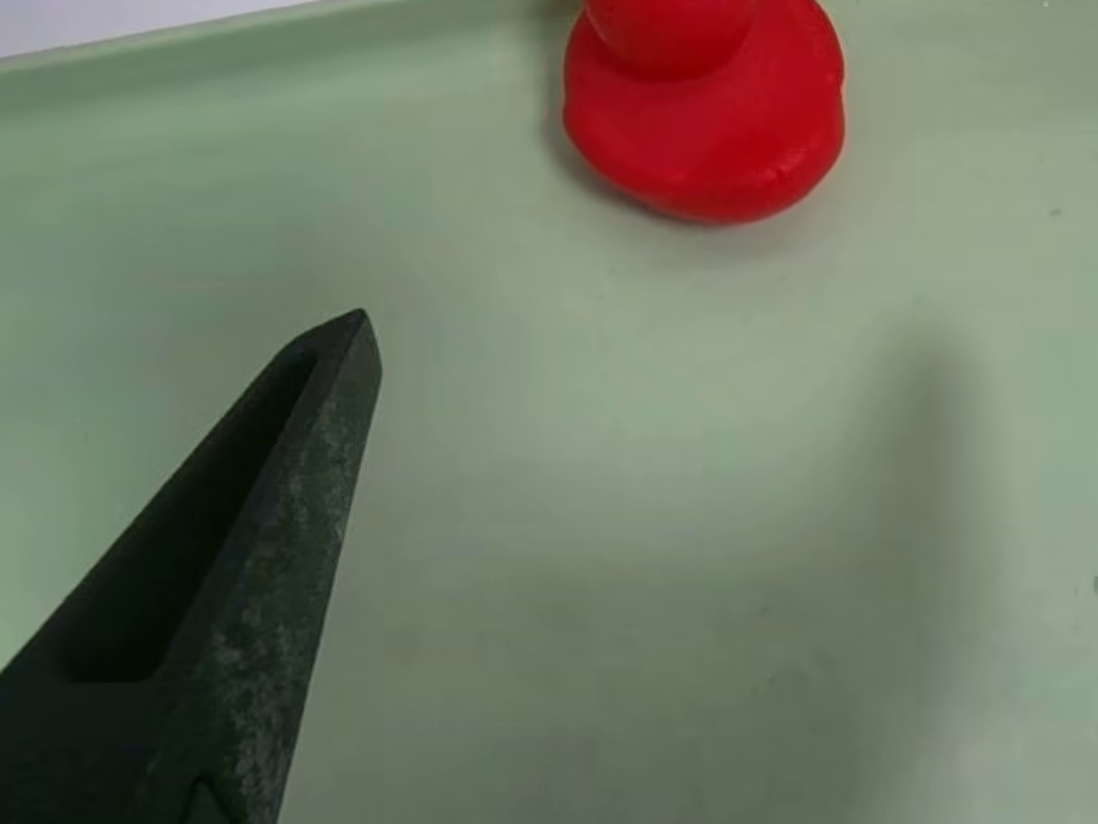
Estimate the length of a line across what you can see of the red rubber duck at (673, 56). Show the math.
Real span ≈ 4.5 cm
Opposite edges: (565, 56), (841, 56)
Span in the image = 841 - 565 = 276 px
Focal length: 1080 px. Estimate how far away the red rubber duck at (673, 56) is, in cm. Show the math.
Distance from the camera = focal length * real span / span in the image = 1080 * 4.5 / 276 = 17.6 cm
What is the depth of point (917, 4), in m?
0.20
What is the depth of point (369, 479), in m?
0.18
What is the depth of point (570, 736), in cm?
16.5
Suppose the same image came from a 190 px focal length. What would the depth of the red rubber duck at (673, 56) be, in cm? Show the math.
Distance from the camera = focal length * real span / span in the image = 190 * 4.5 / 276 = 3.1 cm
